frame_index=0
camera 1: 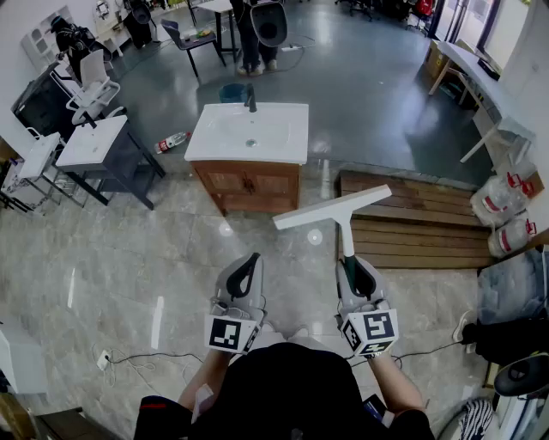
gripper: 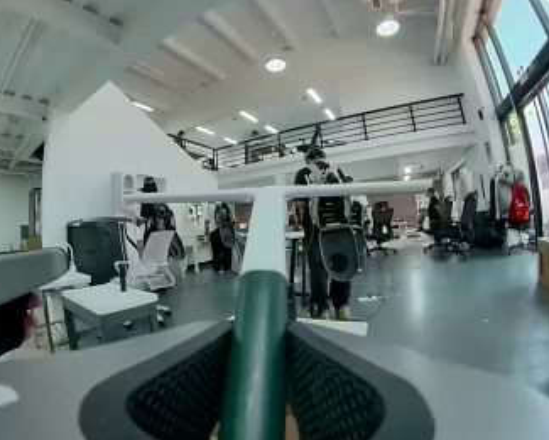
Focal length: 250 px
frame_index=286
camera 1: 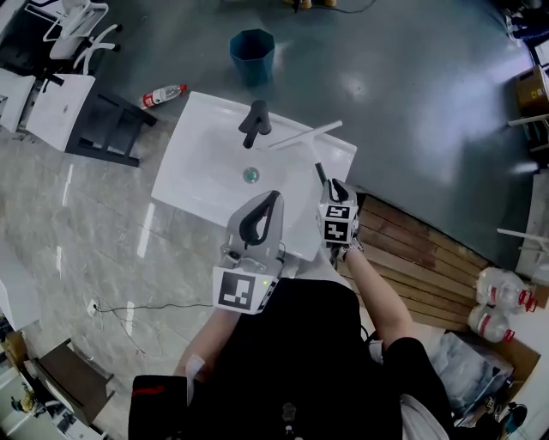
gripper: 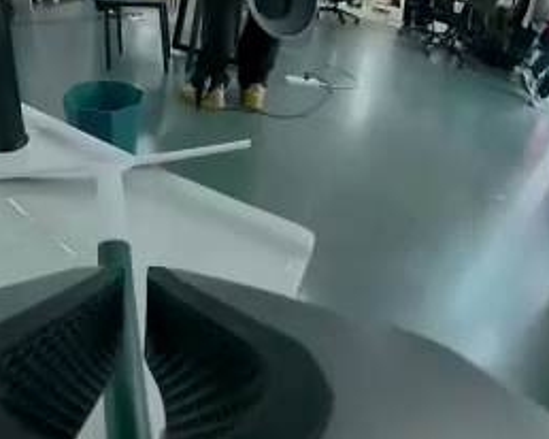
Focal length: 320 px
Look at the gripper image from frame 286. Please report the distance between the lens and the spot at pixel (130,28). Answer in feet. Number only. 6.8
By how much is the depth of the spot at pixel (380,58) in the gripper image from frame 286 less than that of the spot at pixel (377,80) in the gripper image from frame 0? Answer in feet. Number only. 9.7
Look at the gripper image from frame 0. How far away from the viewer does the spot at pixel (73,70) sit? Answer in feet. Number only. 6.2
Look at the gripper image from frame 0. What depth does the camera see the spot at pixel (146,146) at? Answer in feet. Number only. 13.7
